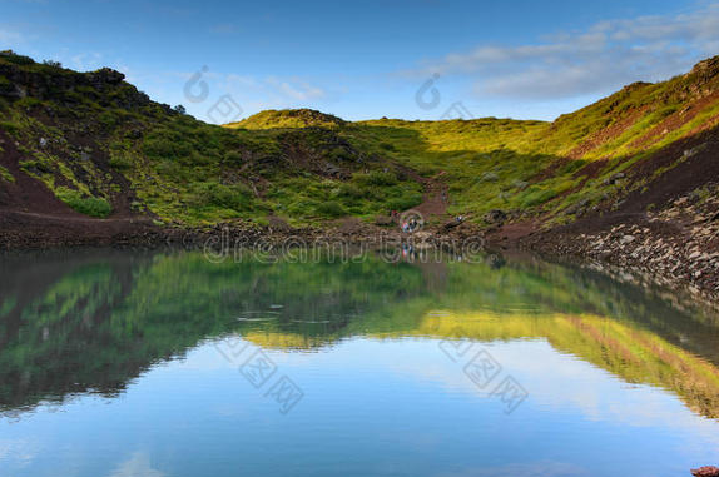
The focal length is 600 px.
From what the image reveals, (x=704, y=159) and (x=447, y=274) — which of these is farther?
(x=704, y=159)

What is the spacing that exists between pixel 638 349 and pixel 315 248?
48595 mm

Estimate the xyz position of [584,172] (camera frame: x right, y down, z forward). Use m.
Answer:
(27.46, -8.11, 73.88)

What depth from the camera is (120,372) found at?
16.1m

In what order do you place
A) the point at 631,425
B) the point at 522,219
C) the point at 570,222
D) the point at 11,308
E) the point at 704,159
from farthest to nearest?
the point at 522,219 → the point at 570,222 → the point at 704,159 → the point at 11,308 → the point at 631,425

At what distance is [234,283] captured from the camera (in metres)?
35.4

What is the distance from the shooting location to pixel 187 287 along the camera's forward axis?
33561 mm

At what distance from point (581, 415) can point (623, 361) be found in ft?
18.8

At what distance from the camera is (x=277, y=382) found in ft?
50.9

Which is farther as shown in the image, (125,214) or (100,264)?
(125,214)

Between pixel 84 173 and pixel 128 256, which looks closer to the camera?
pixel 128 256

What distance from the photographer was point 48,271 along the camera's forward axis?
38561 millimetres

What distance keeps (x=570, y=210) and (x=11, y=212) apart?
55098 mm

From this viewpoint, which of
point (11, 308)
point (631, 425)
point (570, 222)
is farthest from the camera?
point (570, 222)

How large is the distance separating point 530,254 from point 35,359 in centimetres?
4564

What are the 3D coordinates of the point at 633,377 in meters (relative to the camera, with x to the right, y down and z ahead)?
(7.29, 3.71, 16.16)

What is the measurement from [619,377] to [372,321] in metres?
10.8

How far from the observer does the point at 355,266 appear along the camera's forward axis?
47.3 m

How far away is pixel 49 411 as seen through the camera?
12693mm

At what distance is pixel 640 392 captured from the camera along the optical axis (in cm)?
1476

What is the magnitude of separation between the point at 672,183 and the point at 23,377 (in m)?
48.9

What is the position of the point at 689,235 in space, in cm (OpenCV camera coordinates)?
(2063, -16, 3793)

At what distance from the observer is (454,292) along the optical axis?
33.3m
